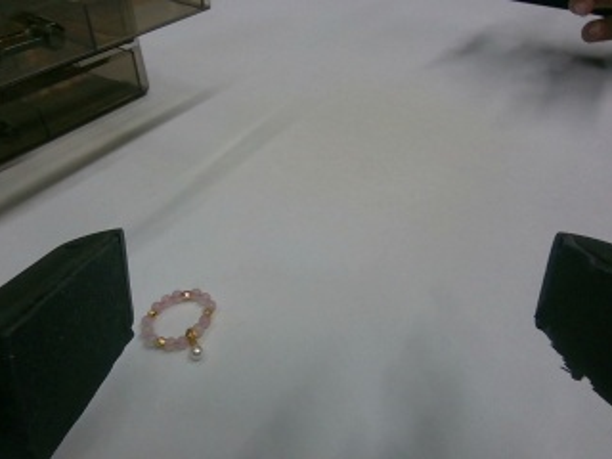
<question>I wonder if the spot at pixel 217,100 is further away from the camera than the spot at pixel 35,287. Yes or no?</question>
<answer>yes</answer>
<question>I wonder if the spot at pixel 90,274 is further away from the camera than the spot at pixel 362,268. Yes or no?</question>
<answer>no</answer>
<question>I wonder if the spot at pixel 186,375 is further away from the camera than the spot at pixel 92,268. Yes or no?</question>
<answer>yes</answer>
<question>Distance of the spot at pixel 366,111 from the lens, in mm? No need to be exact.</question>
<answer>293 millimetres</answer>
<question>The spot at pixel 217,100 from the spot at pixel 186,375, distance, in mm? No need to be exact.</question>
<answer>211 millimetres</answer>
